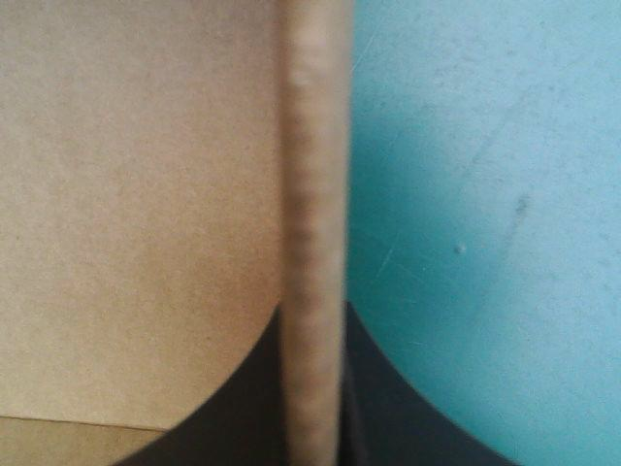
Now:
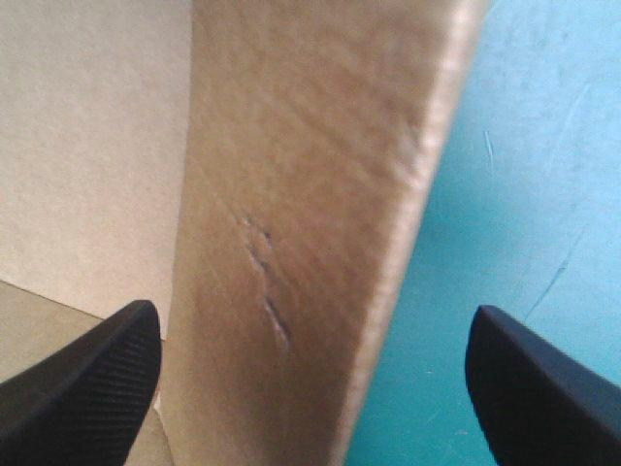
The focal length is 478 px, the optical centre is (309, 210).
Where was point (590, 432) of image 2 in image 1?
on the gripper
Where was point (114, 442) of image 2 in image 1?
on the gripper
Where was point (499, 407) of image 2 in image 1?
on the gripper
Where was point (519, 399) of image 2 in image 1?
on the gripper
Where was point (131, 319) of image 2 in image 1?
on the gripper
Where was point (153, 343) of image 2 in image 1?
on the gripper
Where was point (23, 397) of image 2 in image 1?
on the gripper
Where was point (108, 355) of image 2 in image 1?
on the gripper
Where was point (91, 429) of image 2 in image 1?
on the gripper
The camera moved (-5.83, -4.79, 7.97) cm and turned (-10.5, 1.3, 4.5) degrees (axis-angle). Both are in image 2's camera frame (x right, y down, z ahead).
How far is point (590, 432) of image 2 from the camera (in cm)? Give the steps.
Match in image 1: it moves with the camera, so can't triangulate
Depth by eye ≈ 7.3 cm
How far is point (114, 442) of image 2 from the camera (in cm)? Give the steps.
Match in image 1: it moves with the camera, so can't triangulate
Depth by eye ≈ 9.8 cm
